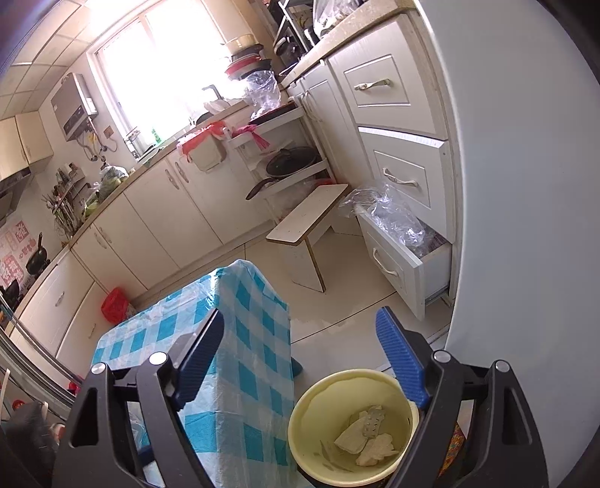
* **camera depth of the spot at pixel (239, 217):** 1.34 m
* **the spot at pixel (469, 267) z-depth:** 0.17 m
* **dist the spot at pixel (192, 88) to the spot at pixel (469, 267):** 1.91 m
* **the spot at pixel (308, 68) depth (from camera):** 0.59 m
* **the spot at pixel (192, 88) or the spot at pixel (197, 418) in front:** the spot at pixel (197, 418)
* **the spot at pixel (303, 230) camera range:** 0.78 m
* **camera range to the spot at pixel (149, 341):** 0.38 m
